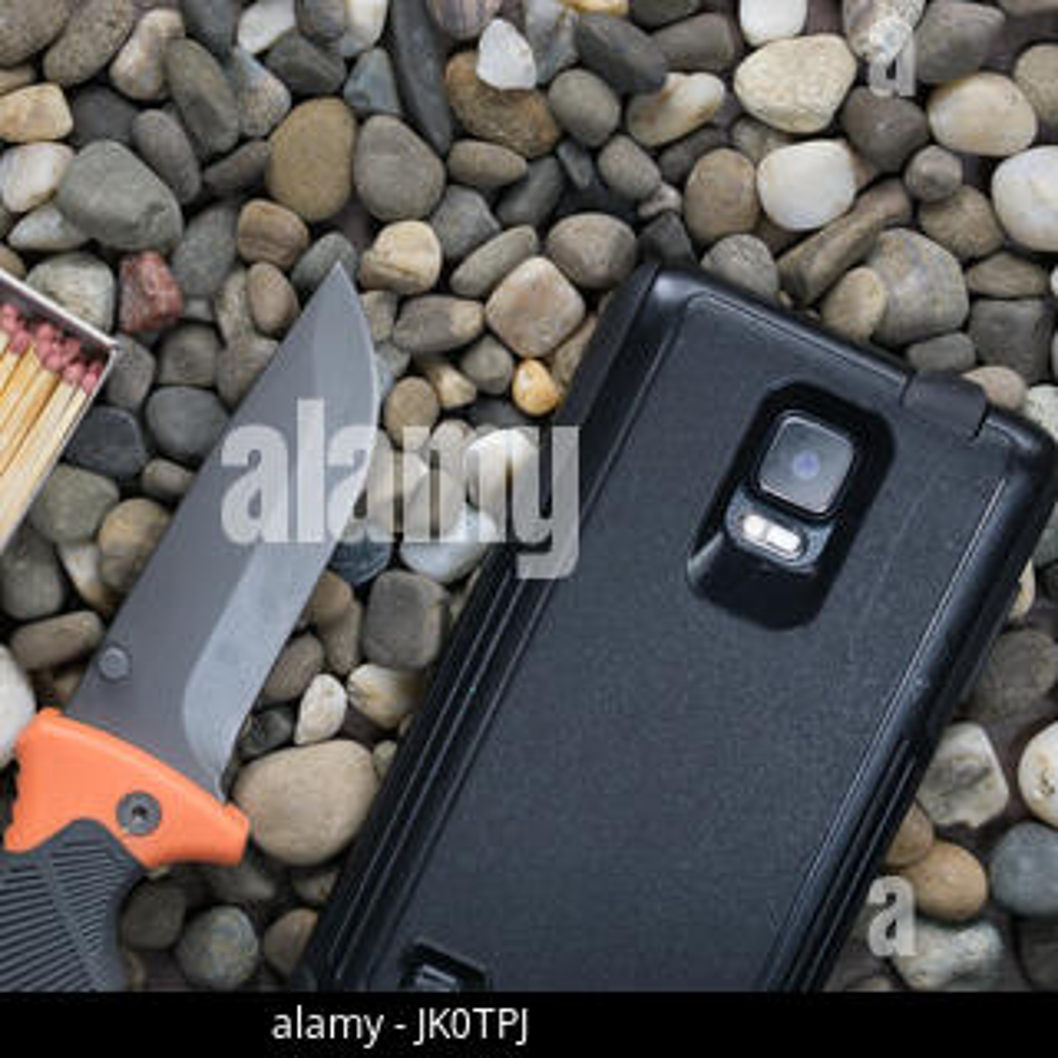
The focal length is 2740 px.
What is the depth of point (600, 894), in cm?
48.6
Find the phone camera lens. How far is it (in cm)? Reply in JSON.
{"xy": [805, 464], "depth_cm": 48.6}
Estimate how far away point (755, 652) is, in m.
0.487
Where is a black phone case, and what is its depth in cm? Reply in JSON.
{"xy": [686, 699], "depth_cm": 48.7}
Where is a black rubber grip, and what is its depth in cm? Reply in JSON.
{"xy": [44, 920], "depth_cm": 48.4}
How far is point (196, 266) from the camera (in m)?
0.501
